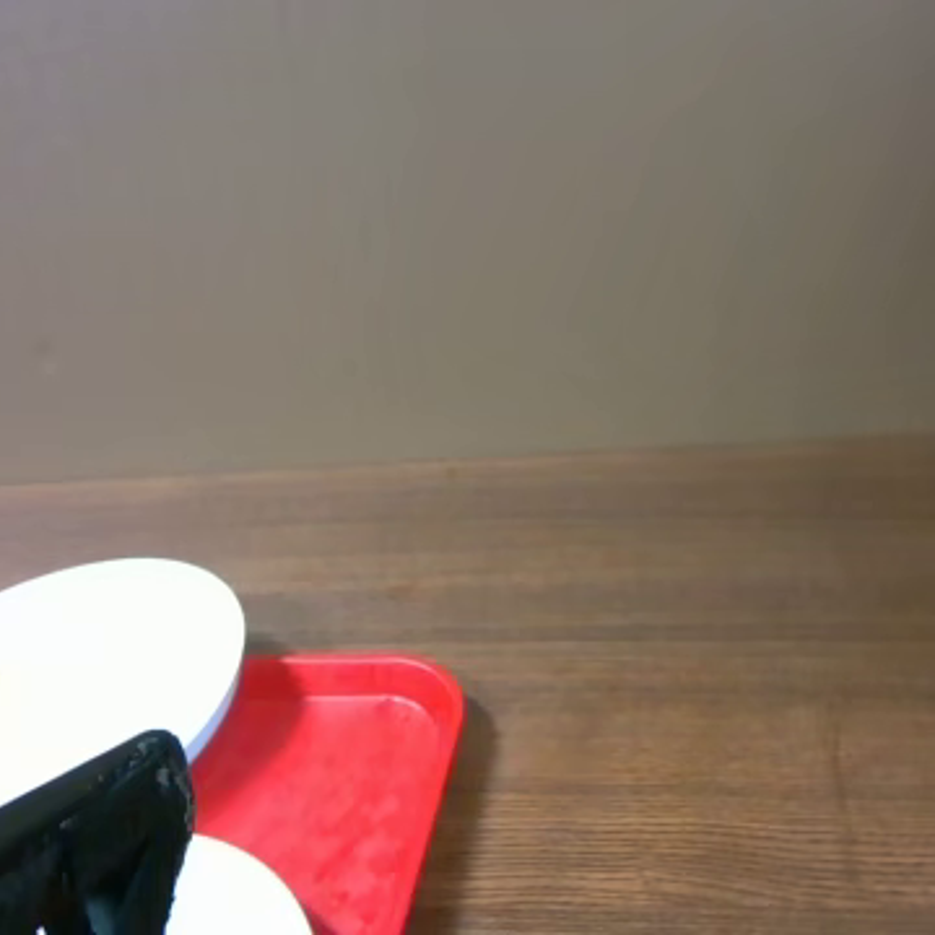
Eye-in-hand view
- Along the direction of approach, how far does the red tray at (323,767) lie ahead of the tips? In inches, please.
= 7.7
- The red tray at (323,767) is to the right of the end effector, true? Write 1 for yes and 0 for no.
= 0
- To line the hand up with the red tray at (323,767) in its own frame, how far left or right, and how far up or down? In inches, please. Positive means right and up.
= [-4.6, -7.6]
